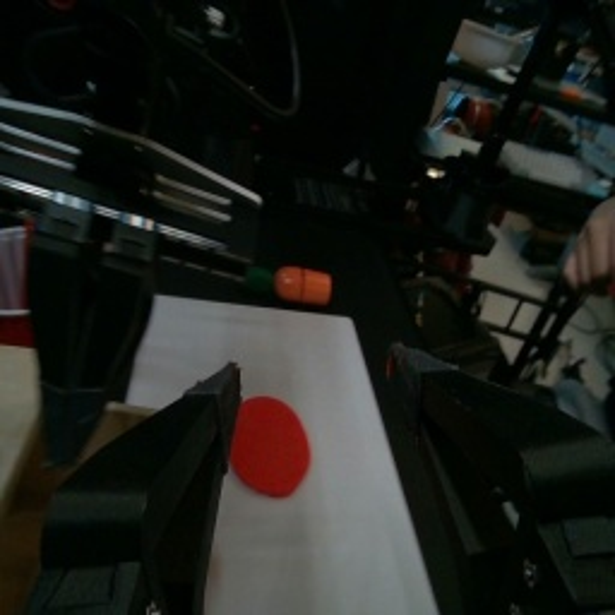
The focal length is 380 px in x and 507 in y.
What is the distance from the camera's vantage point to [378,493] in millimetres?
327

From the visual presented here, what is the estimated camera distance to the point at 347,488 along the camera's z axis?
32.1 cm

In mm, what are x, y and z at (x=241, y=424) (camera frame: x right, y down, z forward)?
(-59, 77, 334)

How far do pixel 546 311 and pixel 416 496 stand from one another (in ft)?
3.591

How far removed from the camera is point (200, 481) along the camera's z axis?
4.40 inches

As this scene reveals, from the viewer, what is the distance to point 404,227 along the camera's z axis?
25.43 inches

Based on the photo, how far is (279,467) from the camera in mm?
316

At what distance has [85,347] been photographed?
0.528ft

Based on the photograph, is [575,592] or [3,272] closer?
[575,592]

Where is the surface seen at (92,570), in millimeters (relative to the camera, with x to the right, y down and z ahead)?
(-40, 36, 69)

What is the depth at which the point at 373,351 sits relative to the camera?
0.456 meters

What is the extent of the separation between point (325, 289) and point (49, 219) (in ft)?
1.096

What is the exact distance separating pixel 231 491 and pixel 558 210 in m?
0.849

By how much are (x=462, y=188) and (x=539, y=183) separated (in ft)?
0.920

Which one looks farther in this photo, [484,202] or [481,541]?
[484,202]

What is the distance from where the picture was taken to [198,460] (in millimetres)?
101

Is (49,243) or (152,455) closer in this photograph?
(152,455)

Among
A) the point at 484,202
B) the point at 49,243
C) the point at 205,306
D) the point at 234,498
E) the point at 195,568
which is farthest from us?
the point at 484,202

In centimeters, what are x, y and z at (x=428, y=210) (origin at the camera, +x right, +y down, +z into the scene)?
(21.6, -13.1, 66.7)

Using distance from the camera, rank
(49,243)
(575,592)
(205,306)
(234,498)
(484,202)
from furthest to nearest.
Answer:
(484,202) > (205,306) > (234,498) > (49,243) > (575,592)

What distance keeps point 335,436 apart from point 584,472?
0.292m

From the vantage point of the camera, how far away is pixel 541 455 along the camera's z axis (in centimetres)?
7.4

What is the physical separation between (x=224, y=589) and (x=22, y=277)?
0.248 metres
